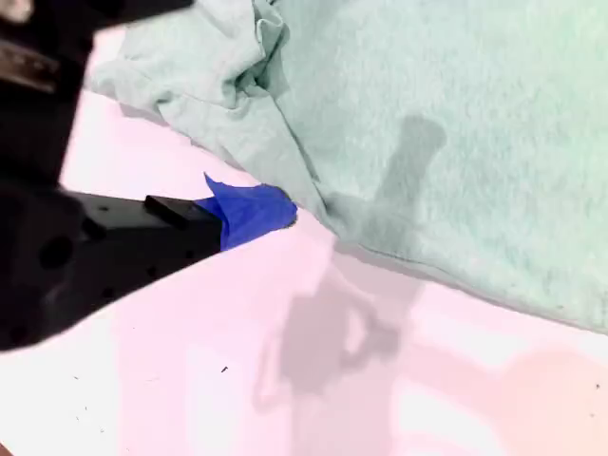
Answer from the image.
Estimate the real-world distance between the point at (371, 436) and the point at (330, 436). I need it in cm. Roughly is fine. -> 2
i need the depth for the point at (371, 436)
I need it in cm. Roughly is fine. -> 16
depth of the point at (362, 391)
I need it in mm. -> 160
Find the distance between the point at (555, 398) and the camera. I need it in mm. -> 127
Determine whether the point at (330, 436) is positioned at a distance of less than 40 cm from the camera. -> yes
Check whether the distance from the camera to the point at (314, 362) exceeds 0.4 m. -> no
